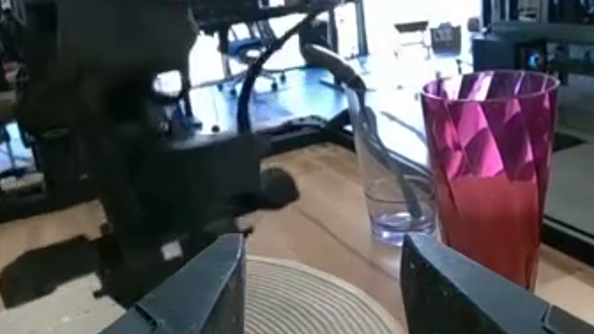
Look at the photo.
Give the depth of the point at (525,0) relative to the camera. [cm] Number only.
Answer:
378.3
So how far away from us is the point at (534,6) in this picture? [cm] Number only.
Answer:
376.2
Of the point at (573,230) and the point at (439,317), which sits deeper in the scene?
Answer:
point at (573,230)
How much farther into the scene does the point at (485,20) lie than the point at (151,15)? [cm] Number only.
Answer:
360.9
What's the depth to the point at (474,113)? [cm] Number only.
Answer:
36.5
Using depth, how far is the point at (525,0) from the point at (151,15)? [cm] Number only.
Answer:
398.2
